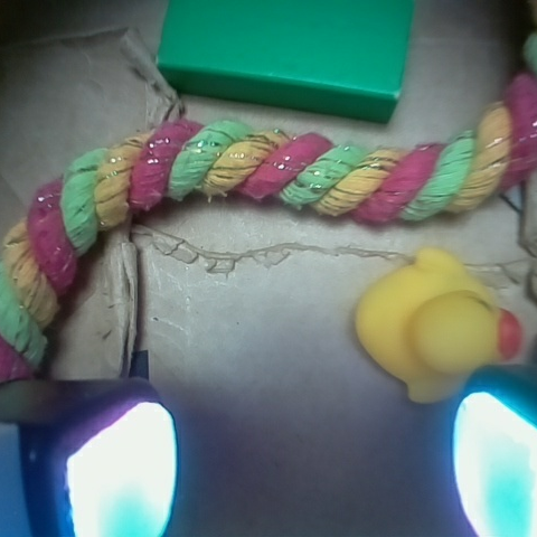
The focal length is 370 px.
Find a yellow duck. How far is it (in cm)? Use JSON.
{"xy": [436, 326], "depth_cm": 7.7}
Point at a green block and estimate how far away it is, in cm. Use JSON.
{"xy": [286, 45], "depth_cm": 8.9}
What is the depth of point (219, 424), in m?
0.097
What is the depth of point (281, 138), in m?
0.086
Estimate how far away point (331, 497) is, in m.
0.095
